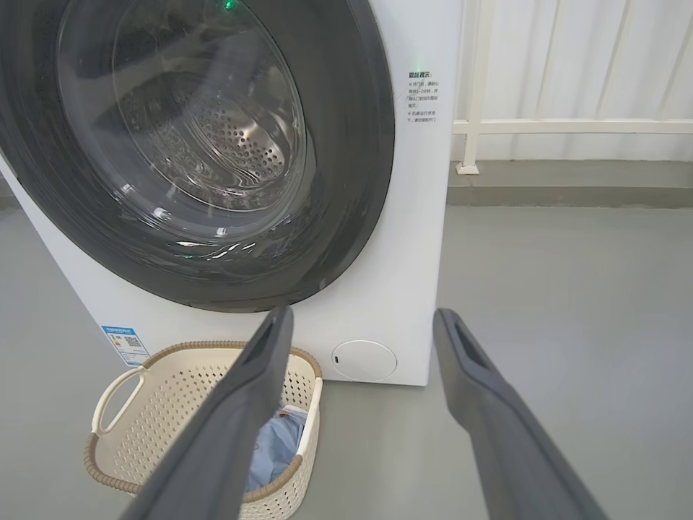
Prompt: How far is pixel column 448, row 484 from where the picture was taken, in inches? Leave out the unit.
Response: 19.1

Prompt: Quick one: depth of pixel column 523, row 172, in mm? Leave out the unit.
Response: 1195

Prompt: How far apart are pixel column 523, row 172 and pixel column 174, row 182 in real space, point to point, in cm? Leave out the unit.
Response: 111.0

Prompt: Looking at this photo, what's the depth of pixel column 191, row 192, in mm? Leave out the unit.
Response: 491

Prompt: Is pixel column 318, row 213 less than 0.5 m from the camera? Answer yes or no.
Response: yes

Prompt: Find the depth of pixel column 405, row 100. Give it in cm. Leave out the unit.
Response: 34.9

